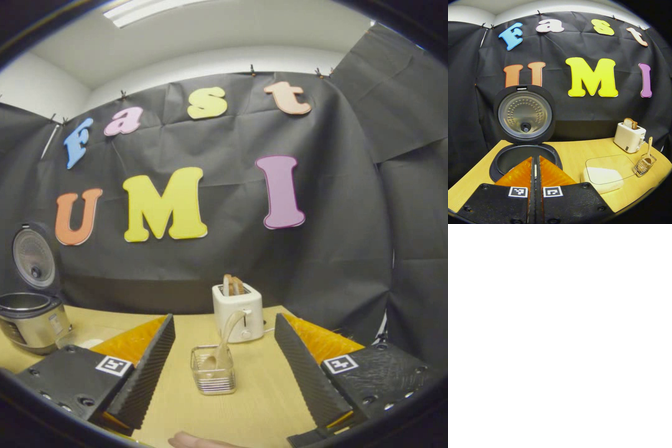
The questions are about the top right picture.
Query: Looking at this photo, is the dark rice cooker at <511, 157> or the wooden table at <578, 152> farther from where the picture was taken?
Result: The wooden table sits farther back.
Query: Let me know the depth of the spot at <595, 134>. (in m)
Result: The spot at <595, 134> sits about 0.712 m away.
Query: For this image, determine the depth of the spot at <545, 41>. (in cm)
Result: Its depth is about 61.2 cm.
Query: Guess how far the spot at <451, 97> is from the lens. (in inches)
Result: Approximately 17.1 in.
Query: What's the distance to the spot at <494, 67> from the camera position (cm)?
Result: About 64.1 cm.
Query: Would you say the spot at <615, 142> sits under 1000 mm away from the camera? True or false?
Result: true
